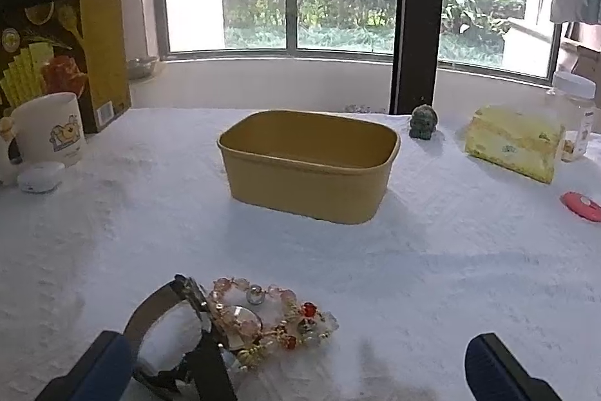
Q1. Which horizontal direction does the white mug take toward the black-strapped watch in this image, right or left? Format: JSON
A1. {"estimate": "right"}

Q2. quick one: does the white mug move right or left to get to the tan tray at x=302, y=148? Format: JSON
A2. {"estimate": "right"}

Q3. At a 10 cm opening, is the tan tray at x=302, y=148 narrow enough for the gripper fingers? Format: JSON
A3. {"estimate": false}

